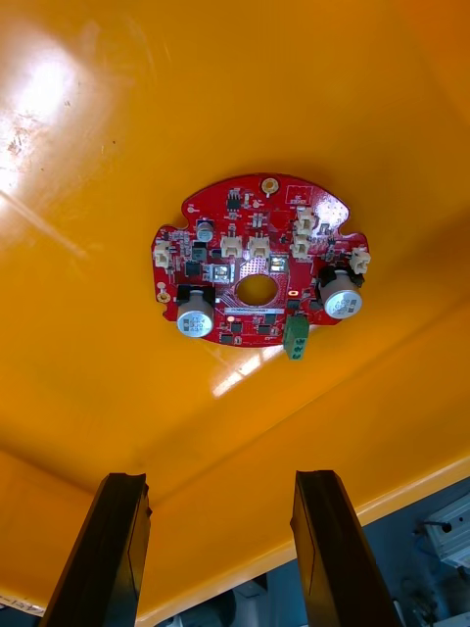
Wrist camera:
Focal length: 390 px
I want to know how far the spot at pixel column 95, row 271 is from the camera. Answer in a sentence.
The distance between the lens and the spot at pixel column 95, row 271 is 0.178 meters.
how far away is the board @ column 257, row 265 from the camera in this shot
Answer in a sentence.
The board @ column 257, row 265 sits 0.165 meters from the camera.
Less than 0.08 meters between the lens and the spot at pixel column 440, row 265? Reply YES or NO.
NO
